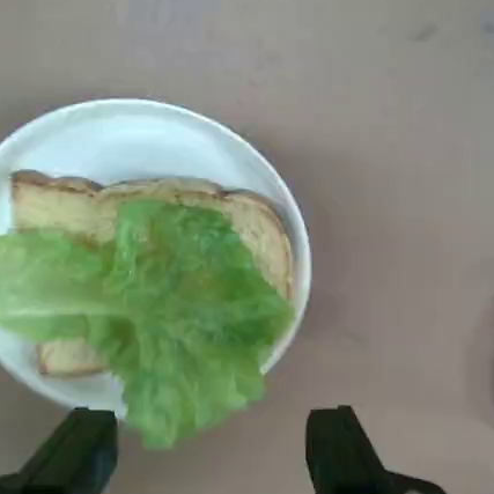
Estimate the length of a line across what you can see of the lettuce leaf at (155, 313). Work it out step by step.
Actual size ≈ 14.3 cm
Edge pixels: (15, 233), (261, 373)
Size in pixels = sqrt((261 - 15)^2 + (373 - 233)^2) = 283 px
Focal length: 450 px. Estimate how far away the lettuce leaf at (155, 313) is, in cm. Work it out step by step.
Distance from the camera = focal length * actual size / size in pixels = 450 * 14.3 / 283 = 22.7 cm
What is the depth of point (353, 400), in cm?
31.1
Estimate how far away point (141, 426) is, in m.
0.23
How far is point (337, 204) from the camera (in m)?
0.25
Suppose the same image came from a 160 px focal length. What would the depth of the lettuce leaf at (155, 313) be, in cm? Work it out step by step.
Distance from the camera = focal length * actual size / size in pixels = 160 * 14.3 / 283 = 8.1 cm
